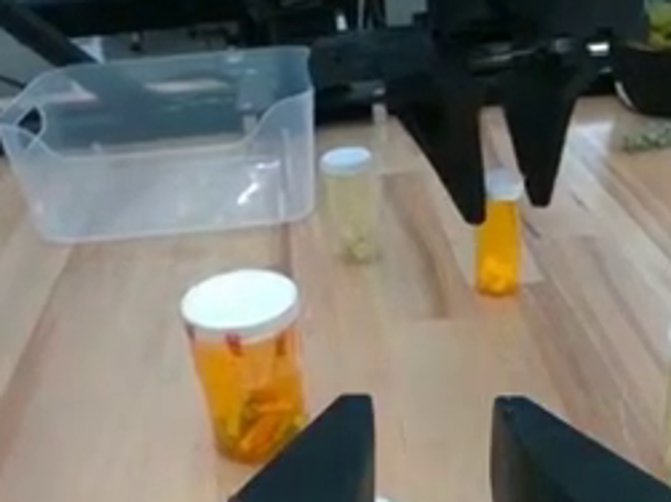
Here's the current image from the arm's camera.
**Question:** Say how far the surface at (282, 4) is from the surface at (22, 22).
**Answer:** The distance is about 20.4 centimeters.

**Question:** What distance separates the surface at (380, 295) from the camera?
**Answer:** I'd estimate 46.2 centimeters.

**Question:** How far back from the surface at (4, 324) is the surface at (193, 121) along the optical axis?
**Answer:** Depth difference is 21.5 centimeters.

**Question:** which one closer to camera, the surface at (282, 4) or the surface at (388, 196)?
**Answer:** The surface at (388, 196) is closer to the camera.

**Question:** From this vantage point, how far off is the surface at (439, 198)?
**Answer:** Depth: 57.2 centimeters.

**Question:** How far does the camera sit from the surface at (22, 22)?
**Answer:** I'd say 69.3 centimeters.

